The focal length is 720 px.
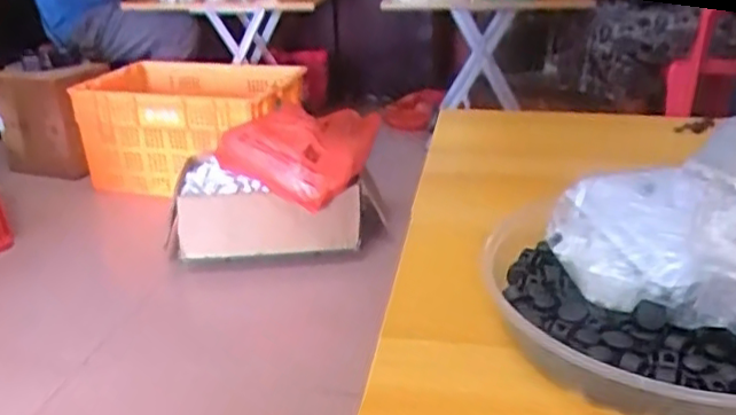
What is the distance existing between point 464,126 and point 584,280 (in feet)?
1.17

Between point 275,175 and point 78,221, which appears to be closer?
point 275,175

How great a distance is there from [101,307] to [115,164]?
36.7 centimetres

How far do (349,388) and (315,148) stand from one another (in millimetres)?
507

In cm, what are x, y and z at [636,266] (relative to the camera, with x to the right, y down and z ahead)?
(15.8, 3.5, 42.1)

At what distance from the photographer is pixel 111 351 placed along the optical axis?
1805mm

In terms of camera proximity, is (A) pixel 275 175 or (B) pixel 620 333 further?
(A) pixel 275 175

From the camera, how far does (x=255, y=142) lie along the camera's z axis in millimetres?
1489

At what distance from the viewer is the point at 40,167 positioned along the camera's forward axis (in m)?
1.94

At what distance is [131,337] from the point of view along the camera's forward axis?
1.80 m

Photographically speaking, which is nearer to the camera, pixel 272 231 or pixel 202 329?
pixel 272 231

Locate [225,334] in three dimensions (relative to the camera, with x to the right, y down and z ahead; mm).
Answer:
(-343, 304, 1720)

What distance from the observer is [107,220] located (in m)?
1.85

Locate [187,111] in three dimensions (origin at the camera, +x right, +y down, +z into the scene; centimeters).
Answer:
(-43.2, -22.9, 171.1)

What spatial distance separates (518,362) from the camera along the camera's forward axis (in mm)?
414

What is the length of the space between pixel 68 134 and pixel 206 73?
398 mm

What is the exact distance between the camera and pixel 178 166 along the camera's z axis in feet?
5.75

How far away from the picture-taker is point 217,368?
5.608 ft

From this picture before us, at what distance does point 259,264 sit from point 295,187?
0.33 meters

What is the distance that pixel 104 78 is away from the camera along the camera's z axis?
180.7 cm

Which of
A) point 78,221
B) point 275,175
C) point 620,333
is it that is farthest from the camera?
point 78,221

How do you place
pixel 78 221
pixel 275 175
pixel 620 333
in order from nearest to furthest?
pixel 620 333, pixel 275 175, pixel 78 221

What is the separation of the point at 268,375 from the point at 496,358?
131.6cm
